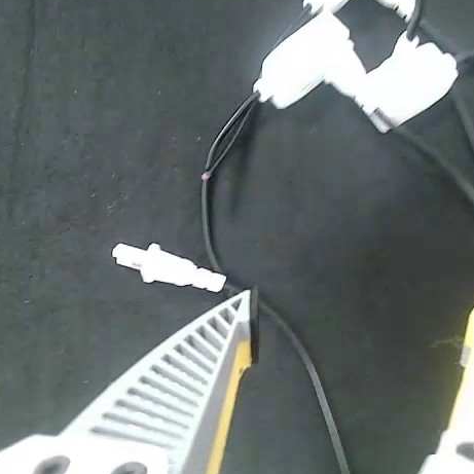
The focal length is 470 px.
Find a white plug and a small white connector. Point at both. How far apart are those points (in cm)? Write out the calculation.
White plug: pixel (416, 77), depth ≈ 25.9 cm
Small white connector: pixel (158, 265), depth ≈ 22.3 cm
Gap across the image ≈ 16.7 cm
Depth gap = 25.9 - 22.3 = 3.6 cm
Total distance = √(gap across the image² + depth gap²) = √(16.7² + 3.6²) = 17.1 cm
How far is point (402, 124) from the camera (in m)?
0.275
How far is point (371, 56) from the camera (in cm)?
28.3
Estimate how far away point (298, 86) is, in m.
0.253
